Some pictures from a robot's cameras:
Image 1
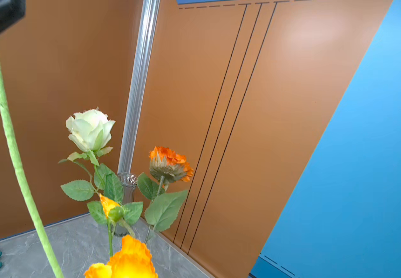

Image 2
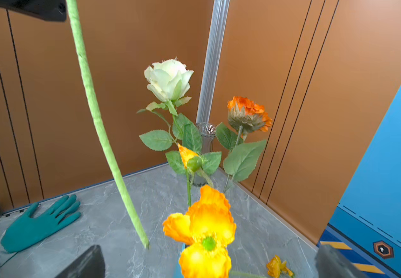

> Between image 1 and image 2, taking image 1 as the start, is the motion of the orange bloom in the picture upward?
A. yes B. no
A.
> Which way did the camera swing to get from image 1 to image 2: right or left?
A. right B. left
B.
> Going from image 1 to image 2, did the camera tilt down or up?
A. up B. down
B.
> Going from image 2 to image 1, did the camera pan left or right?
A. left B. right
B.
